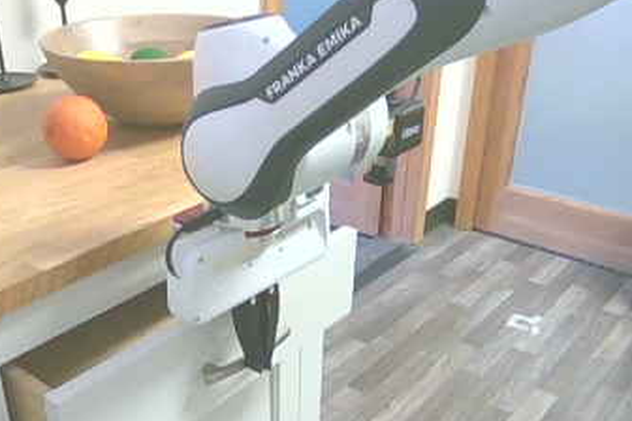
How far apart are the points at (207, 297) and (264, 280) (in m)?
0.07
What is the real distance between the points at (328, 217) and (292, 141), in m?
0.28
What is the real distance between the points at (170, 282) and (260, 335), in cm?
13.2
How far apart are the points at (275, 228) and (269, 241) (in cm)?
2.7
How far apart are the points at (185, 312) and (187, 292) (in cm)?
2.1
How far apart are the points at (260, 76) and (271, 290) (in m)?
0.29
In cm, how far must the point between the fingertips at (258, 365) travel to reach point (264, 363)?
1.4
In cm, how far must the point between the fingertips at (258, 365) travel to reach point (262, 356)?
2.2
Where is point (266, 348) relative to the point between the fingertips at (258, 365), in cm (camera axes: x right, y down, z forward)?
0.7, -1.9, -1.6
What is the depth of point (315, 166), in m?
0.53
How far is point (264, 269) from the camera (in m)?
0.71
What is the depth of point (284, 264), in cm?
72.8
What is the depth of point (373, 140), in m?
0.57
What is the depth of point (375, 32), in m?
0.43
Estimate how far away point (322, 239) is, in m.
0.76
